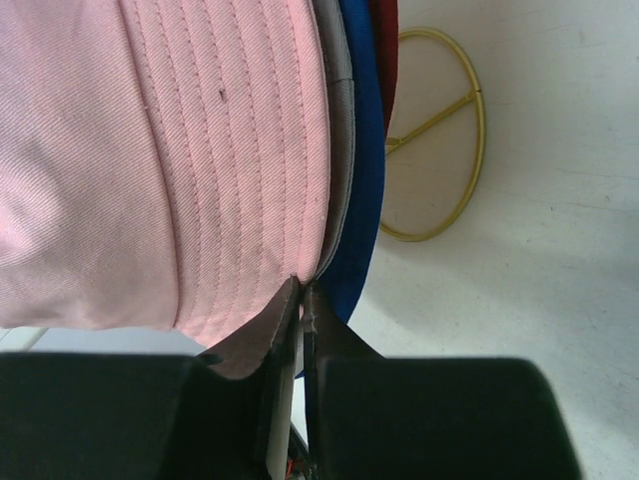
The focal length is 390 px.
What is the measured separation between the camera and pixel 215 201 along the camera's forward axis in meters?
0.131

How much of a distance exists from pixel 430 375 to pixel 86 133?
121 mm

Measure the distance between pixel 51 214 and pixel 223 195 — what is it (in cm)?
5.2

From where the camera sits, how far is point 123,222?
0.129 meters

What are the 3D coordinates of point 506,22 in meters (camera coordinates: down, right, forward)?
(-0.113, 0.095, 0.196)

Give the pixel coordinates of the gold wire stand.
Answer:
(481, 126)

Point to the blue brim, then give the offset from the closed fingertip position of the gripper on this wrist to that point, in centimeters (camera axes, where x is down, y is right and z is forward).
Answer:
(361, 170), offset (-4.2, 2.1, -1.7)

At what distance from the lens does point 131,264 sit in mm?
138

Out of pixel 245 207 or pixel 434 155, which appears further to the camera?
pixel 434 155

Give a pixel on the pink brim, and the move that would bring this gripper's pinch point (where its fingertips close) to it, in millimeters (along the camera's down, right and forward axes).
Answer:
(250,170), offset (-41, -16, -23)

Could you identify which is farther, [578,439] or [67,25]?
[578,439]

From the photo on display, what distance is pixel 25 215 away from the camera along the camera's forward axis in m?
0.119

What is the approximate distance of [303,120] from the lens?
119 mm

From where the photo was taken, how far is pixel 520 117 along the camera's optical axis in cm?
19.6

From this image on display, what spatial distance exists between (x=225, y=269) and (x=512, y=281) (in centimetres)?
15.7

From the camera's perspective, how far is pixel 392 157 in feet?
0.945

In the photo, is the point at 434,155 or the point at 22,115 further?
the point at 434,155

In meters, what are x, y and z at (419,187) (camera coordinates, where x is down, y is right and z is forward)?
(-0.040, 0.068, 0.268)

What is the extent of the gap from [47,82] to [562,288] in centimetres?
22.2

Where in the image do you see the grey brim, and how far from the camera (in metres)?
[342,130], 0.124 metres

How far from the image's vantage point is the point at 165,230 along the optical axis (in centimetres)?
13.2
